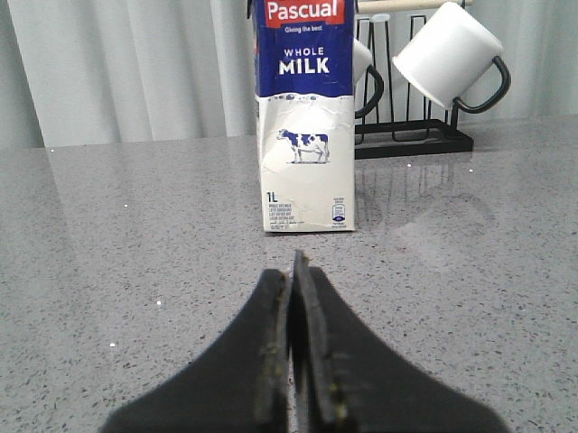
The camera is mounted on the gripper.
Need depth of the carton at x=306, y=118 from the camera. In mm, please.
327
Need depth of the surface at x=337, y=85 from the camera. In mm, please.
317
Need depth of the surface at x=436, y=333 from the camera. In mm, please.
245
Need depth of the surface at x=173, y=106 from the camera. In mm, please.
696
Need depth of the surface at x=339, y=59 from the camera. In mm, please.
310
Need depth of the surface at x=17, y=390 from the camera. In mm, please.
225
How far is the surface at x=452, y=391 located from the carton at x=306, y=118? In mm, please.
280
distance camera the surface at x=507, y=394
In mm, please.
204
